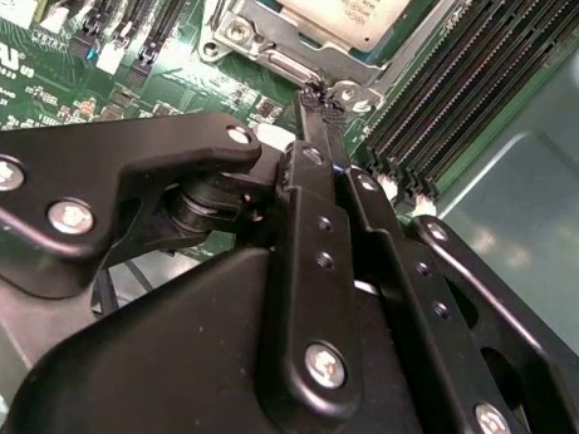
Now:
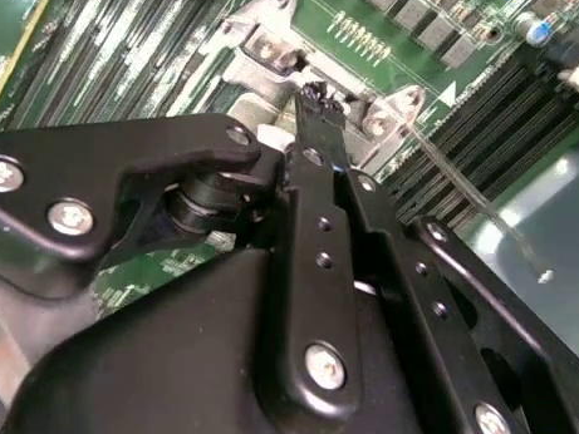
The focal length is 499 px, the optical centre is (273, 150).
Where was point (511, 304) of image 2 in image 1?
on the gripper
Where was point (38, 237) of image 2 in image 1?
on the gripper
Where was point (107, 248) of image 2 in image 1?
on the gripper
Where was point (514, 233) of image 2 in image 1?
out of view
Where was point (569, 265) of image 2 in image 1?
out of view
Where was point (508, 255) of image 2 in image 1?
out of view
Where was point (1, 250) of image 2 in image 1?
on the gripper
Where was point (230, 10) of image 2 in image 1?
out of view
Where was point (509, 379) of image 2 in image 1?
on the gripper
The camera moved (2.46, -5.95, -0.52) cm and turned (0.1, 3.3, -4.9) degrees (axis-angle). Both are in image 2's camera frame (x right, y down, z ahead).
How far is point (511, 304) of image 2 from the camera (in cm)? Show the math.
In image 1: it moves with the camera, so can't triangulate
Estimated depth ~ 10.5 cm
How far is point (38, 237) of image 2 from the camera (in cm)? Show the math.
In image 1: it moves with the camera, so can't triangulate
Estimated depth ~ 6.4 cm
